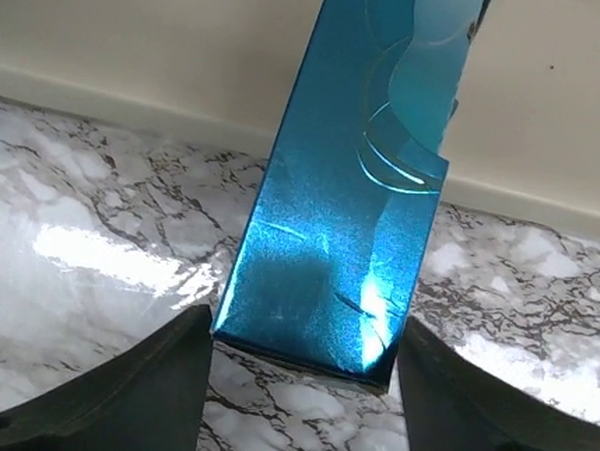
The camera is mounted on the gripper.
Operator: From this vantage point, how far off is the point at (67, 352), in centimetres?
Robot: 17.7 centimetres.
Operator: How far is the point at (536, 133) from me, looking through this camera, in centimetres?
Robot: 18.6 centimetres.
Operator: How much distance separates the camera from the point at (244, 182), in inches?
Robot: 7.7 inches.
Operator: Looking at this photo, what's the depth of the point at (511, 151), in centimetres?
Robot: 18.4 centimetres.
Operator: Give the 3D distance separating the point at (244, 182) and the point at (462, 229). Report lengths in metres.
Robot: 0.083 metres.
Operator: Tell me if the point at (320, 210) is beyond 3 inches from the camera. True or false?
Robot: True.
